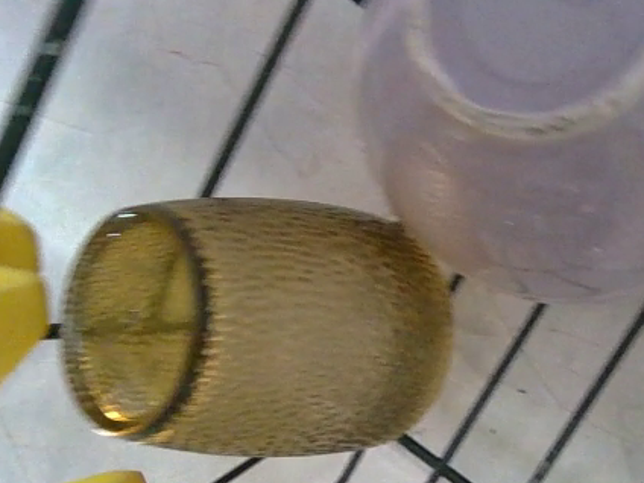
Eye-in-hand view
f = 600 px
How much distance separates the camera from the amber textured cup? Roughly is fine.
The picture puts the amber textured cup at a depth of 0.12 meters.
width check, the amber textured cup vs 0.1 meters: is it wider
no
